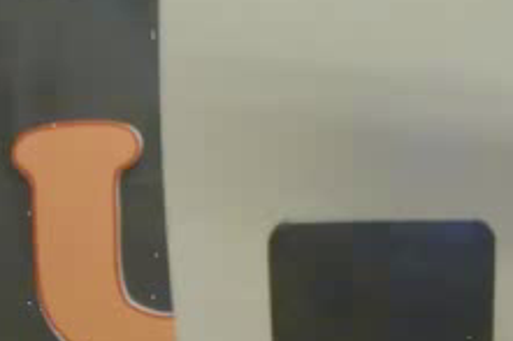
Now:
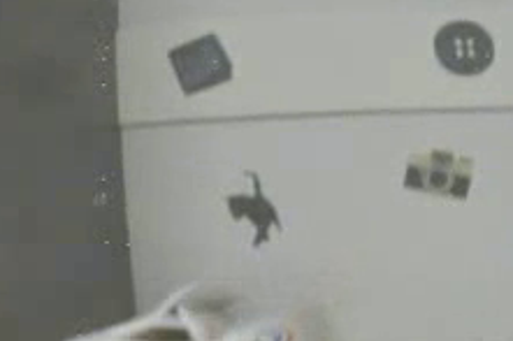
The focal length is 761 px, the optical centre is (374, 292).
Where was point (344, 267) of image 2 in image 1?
out of view
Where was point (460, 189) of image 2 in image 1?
hidden
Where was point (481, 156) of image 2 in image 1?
hidden
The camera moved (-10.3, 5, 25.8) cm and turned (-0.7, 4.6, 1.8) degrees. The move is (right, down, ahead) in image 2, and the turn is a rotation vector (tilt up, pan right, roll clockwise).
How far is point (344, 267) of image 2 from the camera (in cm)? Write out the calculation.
Same point in image 1: out of view, so can't triangulate
Estimated depth: about 51.4 cm
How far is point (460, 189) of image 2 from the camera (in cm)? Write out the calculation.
Same point in image 1: hidden, so can't triangulate
Estimated depth: about 49.8 cm
